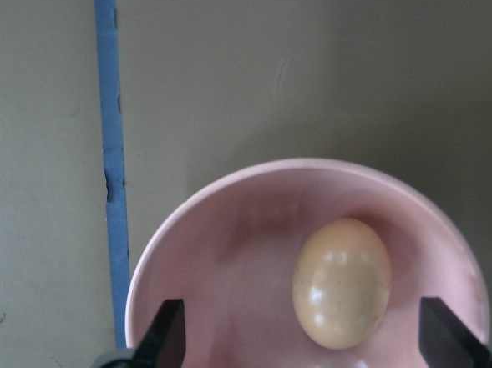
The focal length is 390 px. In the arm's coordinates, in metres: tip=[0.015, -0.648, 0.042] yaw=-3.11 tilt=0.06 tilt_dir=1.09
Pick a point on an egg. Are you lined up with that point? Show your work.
Egg: at (342, 274)
Where the gripper would land: (298, 300)
Offset right in the image: about 0.018 m
Offset up in the image: about 0.014 m
Image right, in the arm's axes = (cos(yaw), sin(yaw)) = (cos(-3.11), sin(-3.11)) = (-1.000, -0.032)
Image up, in the arm's axes = (-sin(yaw), cos(yaw)) = (0.032, -1.000)
Move = offset right * image right + offset up * image up = 0.018 * (-1.000, -0.032) + 0.014 * (0.032, -1.000) = (-0.018, -0.015) m
Target = tip + move = (0.015, -0.648) + (-0.018, -0.015) = (-0.003, -0.663) m
Distance to move = sqrt((-0.018)^2 + (-0.015)^2) = 0.023 m
Lined up (within 0.02 m)? 0.023 >= 0.02, so no
